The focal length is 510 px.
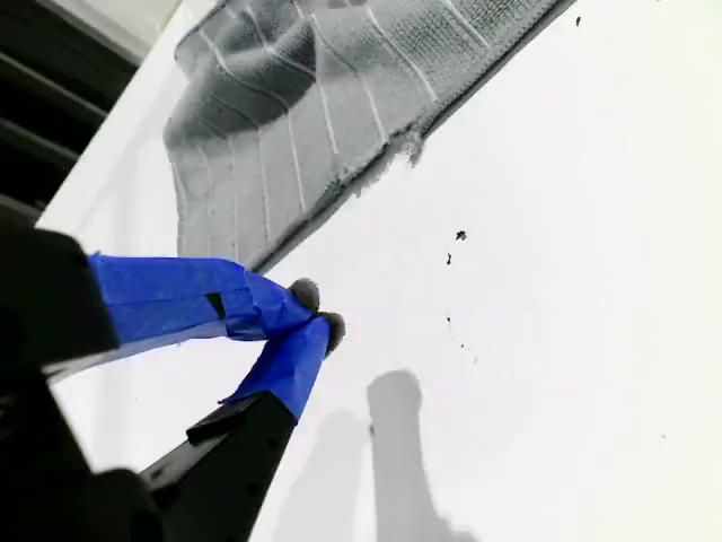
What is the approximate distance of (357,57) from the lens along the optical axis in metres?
0.230

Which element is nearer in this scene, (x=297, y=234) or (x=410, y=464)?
(x=410, y=464)

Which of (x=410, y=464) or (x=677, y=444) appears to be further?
(x=410, y=464)

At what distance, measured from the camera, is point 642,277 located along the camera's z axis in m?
0.118

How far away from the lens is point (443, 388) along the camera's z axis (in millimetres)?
144

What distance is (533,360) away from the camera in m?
0.129

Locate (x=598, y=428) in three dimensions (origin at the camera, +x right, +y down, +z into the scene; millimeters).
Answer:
(51, 35, 112)

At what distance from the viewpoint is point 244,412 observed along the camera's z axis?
94mm

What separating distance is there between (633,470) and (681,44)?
10.7cm

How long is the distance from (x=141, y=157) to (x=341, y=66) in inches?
13.12

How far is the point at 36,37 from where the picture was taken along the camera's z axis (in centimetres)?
144.1

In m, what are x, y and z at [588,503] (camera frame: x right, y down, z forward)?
(0.047, 0.049, 0.108)

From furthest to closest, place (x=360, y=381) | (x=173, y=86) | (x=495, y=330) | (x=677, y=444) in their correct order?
(x=173, y=86) → (x=360, y=381) → (x=495, y=330) → (x=677, y=444)

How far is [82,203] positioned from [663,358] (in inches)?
25.98

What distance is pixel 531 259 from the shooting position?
0.460ft

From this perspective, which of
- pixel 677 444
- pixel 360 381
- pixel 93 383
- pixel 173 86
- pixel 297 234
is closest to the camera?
pixel 677 444

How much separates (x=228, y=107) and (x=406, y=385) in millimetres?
215

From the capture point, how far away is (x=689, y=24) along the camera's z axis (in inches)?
5.20

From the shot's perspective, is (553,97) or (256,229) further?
(256,229)

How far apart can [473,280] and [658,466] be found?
6.7 cm

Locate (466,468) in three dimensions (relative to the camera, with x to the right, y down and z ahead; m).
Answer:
(0.026, 0.050, 0.130)

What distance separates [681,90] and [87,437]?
345 mm

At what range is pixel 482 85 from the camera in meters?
0.181
